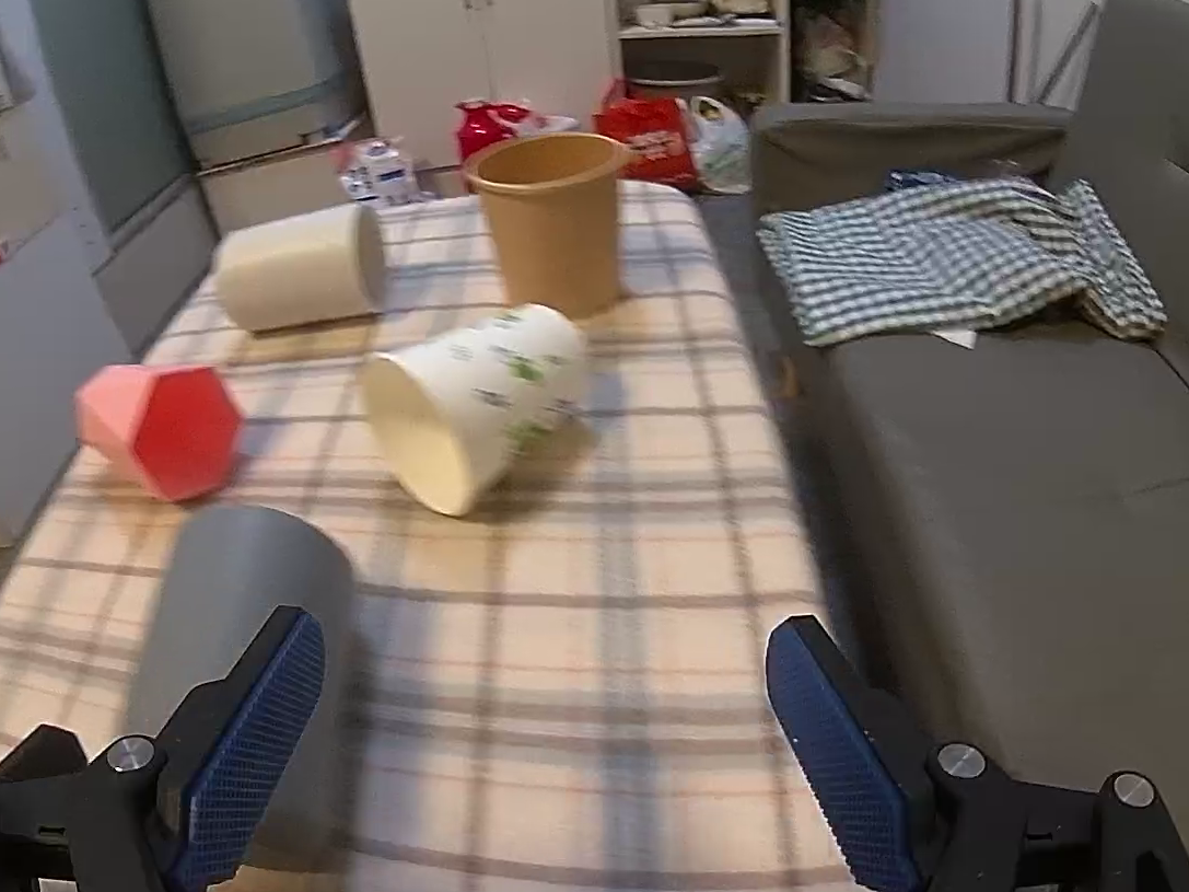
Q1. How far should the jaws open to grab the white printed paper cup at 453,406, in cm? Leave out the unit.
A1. 5.8

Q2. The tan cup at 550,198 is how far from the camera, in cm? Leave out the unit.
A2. 32.5

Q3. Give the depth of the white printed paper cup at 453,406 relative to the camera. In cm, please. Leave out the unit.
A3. 24.1

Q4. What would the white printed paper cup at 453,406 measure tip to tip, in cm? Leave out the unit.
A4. 9.6

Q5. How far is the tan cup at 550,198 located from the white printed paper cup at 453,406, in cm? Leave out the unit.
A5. 14.3

